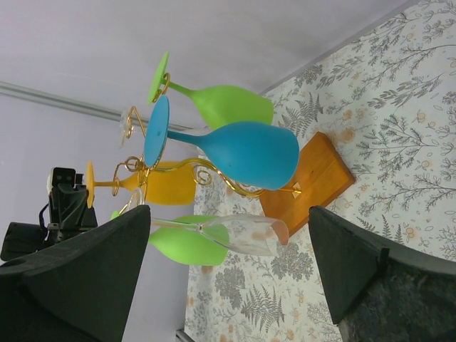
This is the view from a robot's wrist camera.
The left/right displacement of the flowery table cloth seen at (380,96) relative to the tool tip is 24.4 centimetres to the right.
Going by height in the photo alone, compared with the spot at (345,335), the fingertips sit higher.
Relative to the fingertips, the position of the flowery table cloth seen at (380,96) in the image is higher.
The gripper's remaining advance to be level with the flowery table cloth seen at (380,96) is 30.4 centimetres.
